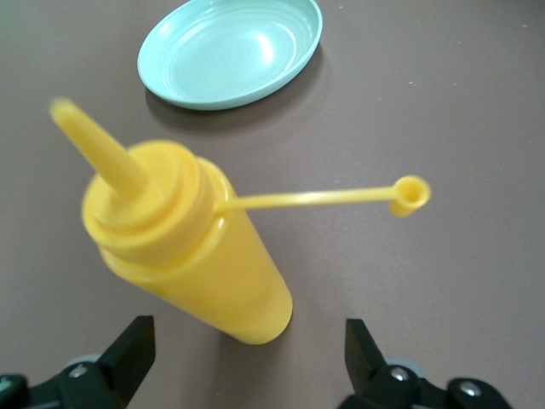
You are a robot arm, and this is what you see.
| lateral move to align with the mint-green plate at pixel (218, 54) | Left by 5 centimetres. |
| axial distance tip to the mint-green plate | 23 centimetres. |
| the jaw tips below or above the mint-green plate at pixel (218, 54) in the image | Below. |
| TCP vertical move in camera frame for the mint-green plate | Up. |
